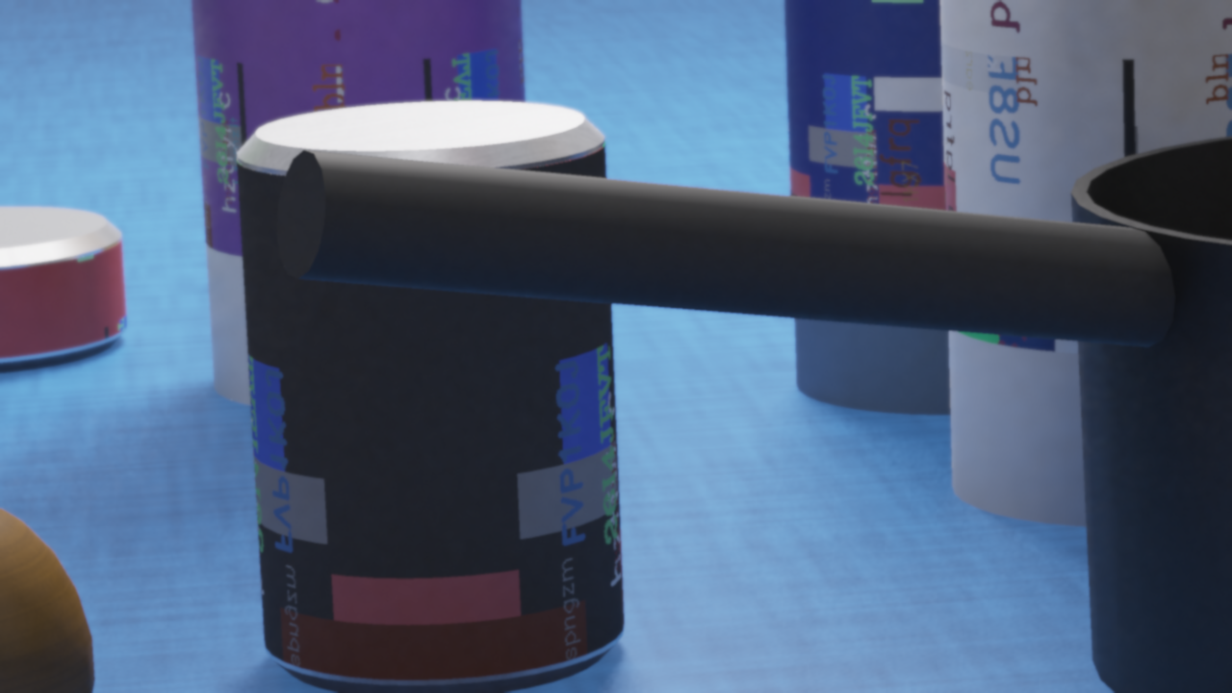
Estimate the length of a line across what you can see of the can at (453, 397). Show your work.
Real span ≈ 7.3 cm
Opposite edges: (250, 406), (615, 391)
Span in the image = √((615 - 250)² + (406 - 391)²) = 365 px
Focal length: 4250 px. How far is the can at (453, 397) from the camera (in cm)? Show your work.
Depth = focal length × real span / span in the image = 4250 × 7.3 / 365 = 85.0 cm
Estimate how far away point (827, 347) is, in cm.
109.9
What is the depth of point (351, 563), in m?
0.84
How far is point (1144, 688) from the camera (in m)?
0.81
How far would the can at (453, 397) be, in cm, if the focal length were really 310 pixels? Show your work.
Depth = focal length × real span / span in the image = 310 × 7.3 / 365 = 6.2 cm
